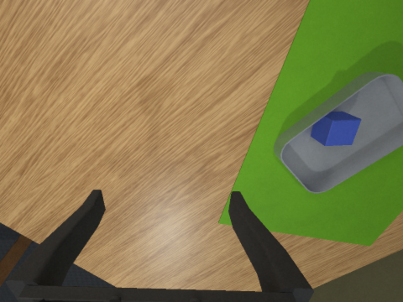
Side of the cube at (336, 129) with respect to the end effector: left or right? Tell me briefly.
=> To center on the cube at (336, 129), the arm must translate right.
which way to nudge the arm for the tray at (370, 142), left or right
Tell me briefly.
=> In the photo, the tray at (370, 142) is found to the right of the gripper.
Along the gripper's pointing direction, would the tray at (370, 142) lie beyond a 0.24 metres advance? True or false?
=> False
